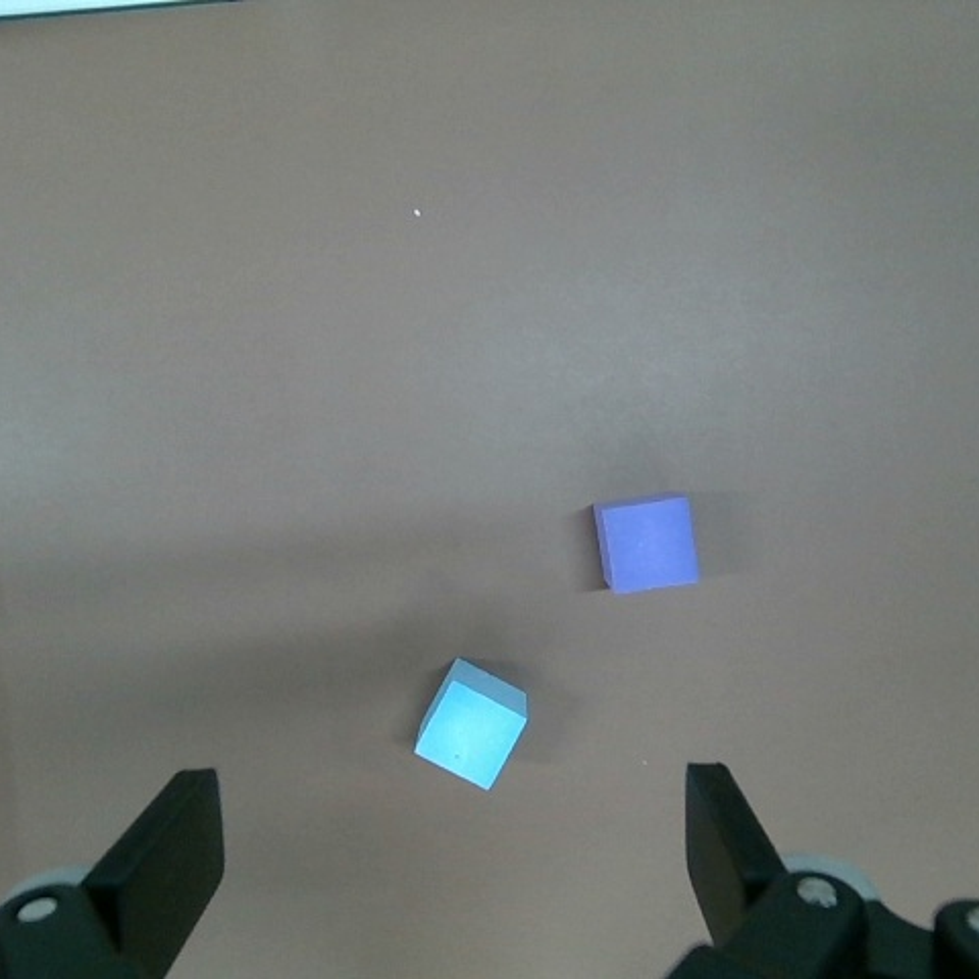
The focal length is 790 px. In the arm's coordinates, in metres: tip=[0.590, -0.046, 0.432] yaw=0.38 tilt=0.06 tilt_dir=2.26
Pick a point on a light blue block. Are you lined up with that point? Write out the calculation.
Light blue block: at (476, 714)
Going straight down, the gripper lands at: (498, 539)
Gap right in the picture ≈ -0.016 m
Gap up in the picture ≈ -0.116 m
Picture right, in the arm's axes = (cos(yaw), sin(yaw)) = (cos(0.38), sin(0.38)) = (0.929, 0.371)
Picture up, in the arm's axes = (-sin(yaw), cos(yaw)) = (-0.371, 0.929)
Move = gap right × picture right + gap up × picture up = -0.016 × (0.929, 0.371) + (-0.116) × (-0.371, 0.929) = (0.028, -0.114) m
Goal = tip + move = (0.590, -0.046) + (0.028, -0.114) = (0.618, -0.160) m
Distance to move = √(0.028² + (-0.114)²) = 0.117 m
Lined up (within 0.02 m)? 0.117 ≥ 0.02, so no
